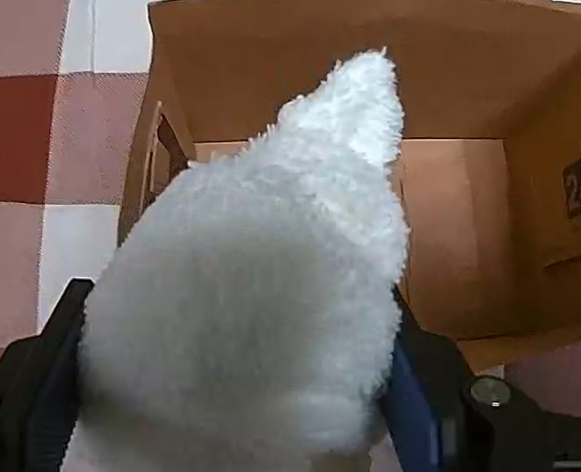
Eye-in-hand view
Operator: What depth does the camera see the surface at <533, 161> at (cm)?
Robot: The surface at <533, 161> sits about 32.9 cm away.
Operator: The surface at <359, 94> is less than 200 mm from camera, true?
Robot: yes
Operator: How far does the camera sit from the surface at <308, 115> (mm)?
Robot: Estimated at 117 mm.
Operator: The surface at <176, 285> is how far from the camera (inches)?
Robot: It's roughly 3.7 in from the lens.
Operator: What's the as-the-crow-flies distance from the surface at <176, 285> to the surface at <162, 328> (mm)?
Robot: Looks like 8 mm.
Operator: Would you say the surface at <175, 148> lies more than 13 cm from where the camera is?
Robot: yes
